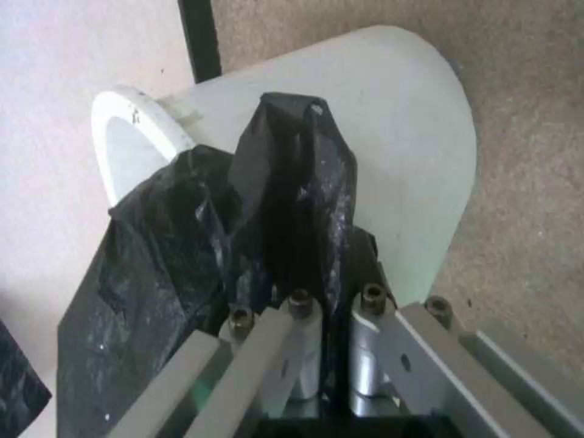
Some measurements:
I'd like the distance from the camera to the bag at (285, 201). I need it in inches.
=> roughly 4.5 inches
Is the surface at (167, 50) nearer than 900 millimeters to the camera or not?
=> yes
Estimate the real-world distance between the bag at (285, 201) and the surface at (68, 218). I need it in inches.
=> roughly 17.8 inches
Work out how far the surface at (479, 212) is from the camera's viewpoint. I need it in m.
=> roughly 0.317 meters
